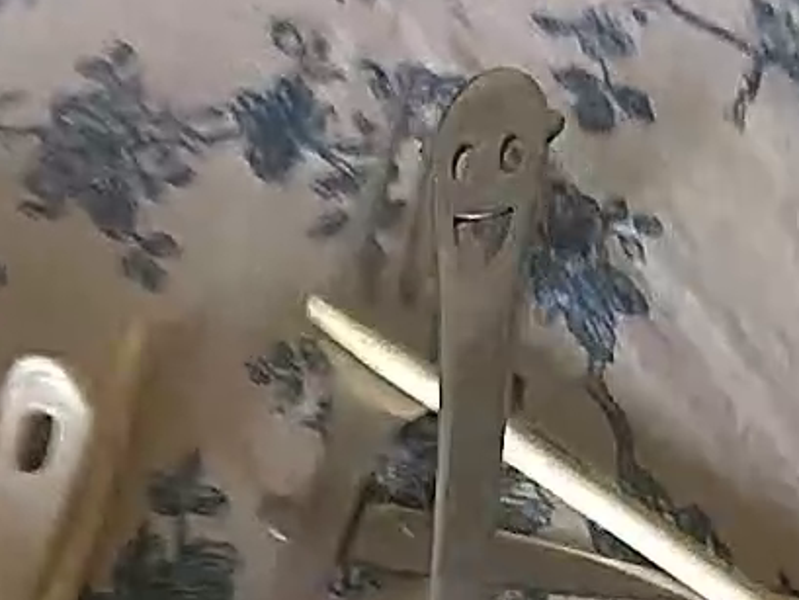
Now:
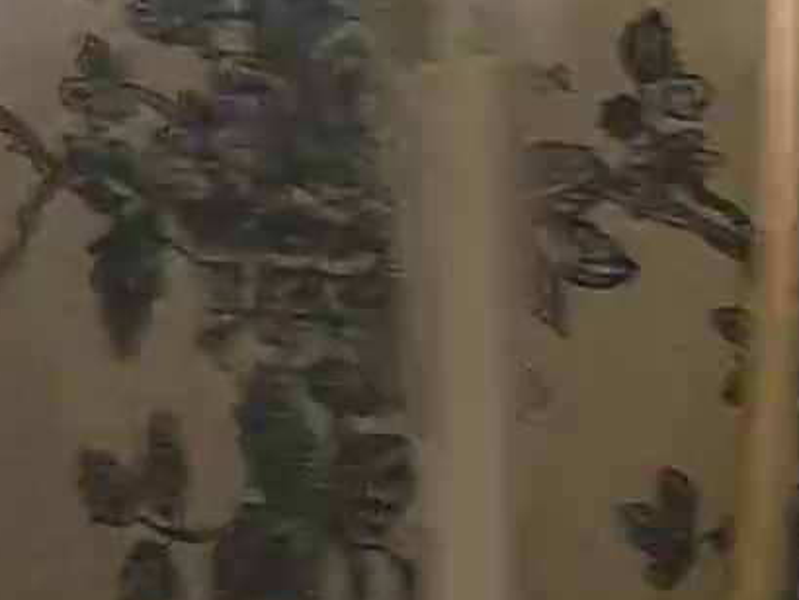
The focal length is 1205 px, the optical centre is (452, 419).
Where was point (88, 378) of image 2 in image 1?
out of view
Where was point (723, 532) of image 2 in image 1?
out of view
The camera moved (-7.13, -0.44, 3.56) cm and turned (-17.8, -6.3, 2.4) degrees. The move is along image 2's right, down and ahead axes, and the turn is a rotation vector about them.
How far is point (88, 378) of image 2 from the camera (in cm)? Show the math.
Match in image 1: out of view, so can't triangulate
Estimated depth ≈ 14.3 cm
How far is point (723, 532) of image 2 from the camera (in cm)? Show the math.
Match in image 1: out of view, so can't triangulate
Estimated depth ≈ 13.3 cm
